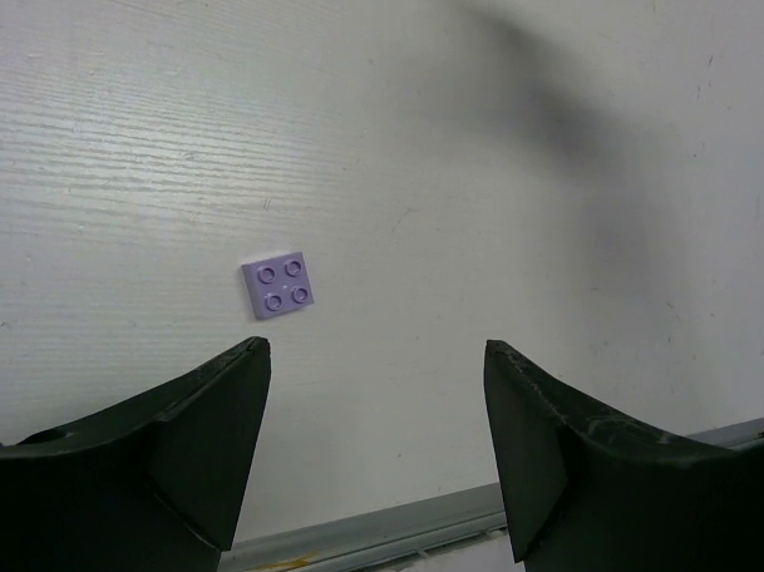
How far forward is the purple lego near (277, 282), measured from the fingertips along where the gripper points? About 10.0 cm along the axis.
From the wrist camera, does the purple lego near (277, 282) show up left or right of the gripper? Going by the photo, left.
